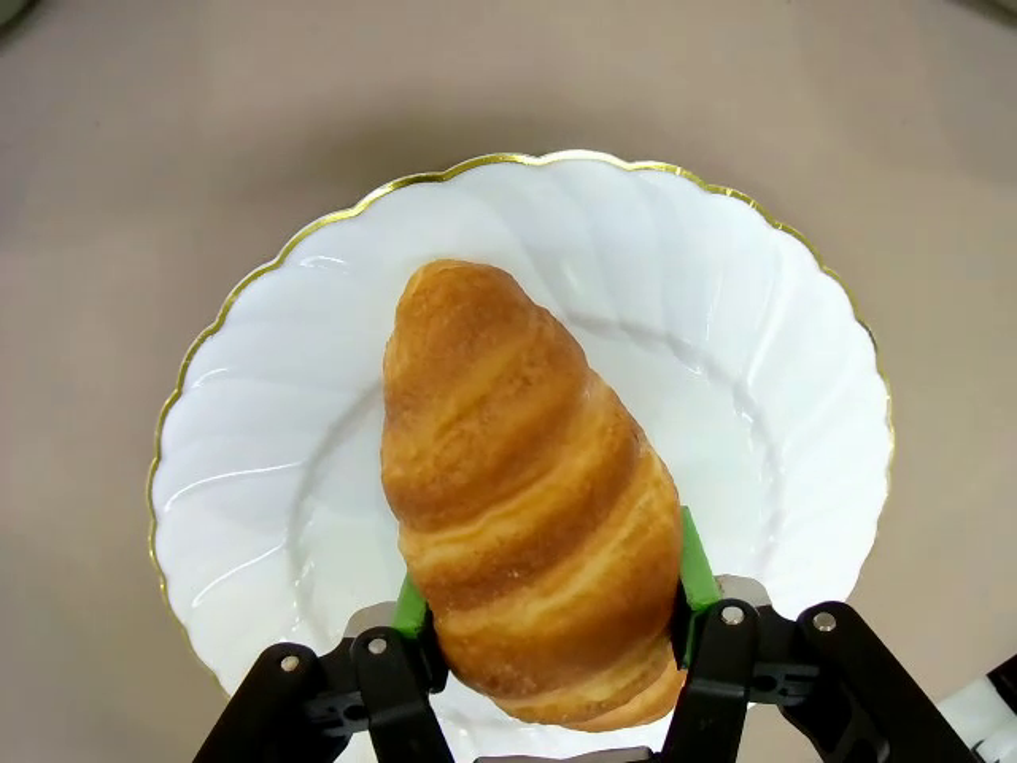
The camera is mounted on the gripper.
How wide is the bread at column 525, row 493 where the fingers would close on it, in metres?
0.056 metres
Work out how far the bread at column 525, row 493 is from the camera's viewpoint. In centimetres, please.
10.4 centimetres
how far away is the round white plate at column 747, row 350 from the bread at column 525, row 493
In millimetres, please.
75 millimetres
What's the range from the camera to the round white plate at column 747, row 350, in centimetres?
14.0 centimetres
